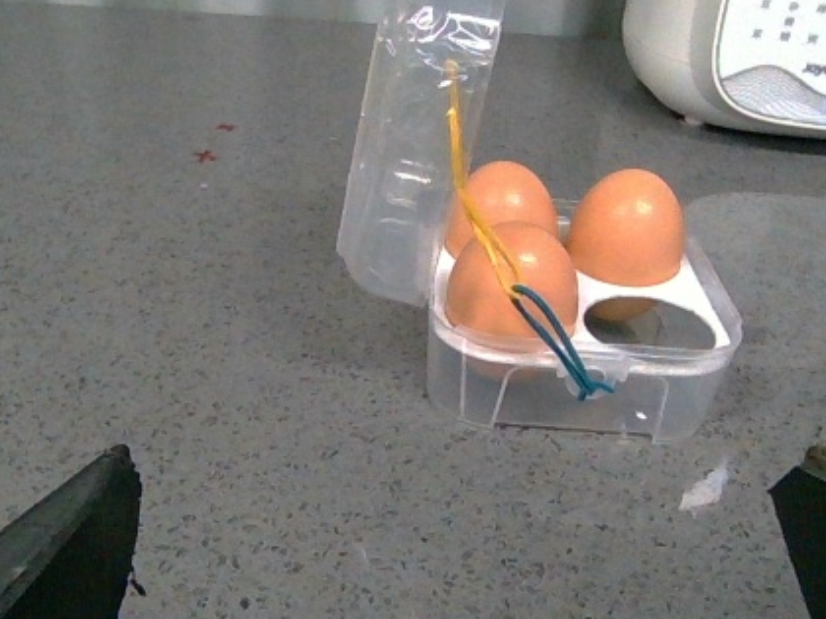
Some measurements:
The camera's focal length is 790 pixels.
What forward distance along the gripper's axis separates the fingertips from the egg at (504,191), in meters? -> 0.178 m
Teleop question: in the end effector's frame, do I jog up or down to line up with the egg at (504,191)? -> down
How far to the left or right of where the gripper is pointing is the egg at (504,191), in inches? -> 1.3 in to the right
